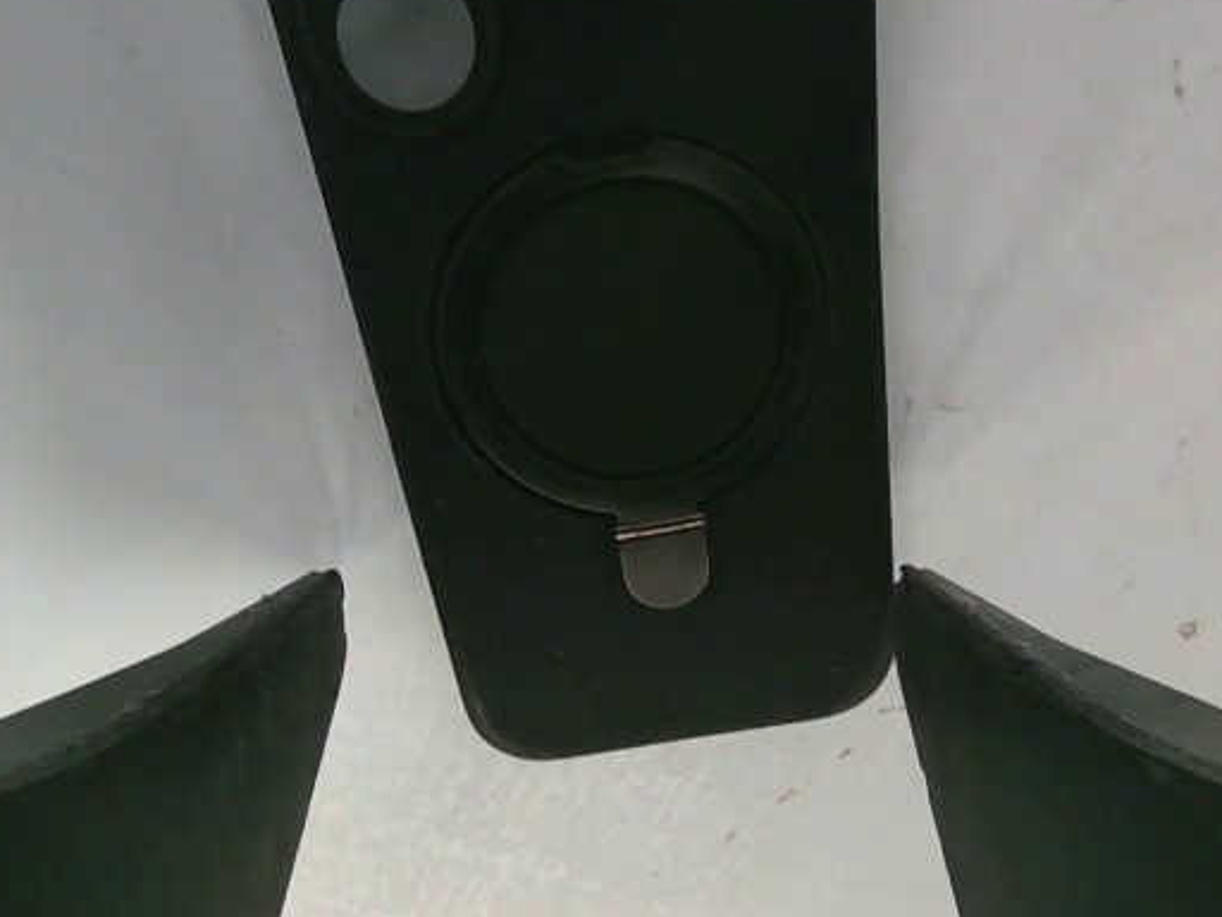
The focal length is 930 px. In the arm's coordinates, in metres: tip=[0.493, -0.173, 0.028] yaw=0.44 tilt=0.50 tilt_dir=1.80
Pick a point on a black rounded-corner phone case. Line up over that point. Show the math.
Black rounded-corner phone case: pixel (607, 230)
Where the gripper would land: (606, 582)
Gap right in the image ~ 0.001 m
Gap up in the image ~ 0.056 m
Image right, in the arm's axes = (cos(yaw), sin(yaw)) = (cos(0.44), sin(0.44)) = (0.905, 0.426)
Image up, in the arm's axes = (-sin(yaw), cos(yaw)) = (-0.426, 0.905)
Move = gap right * image right + gap up * image up = 0.001 * (0.905, 0.426) + 0.056 * (-0.426, 0.905) = (-0.023, 0.051) m
New position = tip + move = (0.493, -0.173) + (-0.023, 0.051) = (0.470, -0.122) m
Distance to move = sqrt((-0.023)**2 + 0.051**2) = 0.056 m
Lined up already (within 0.02 m)? 0.056 >= 0.02, so no
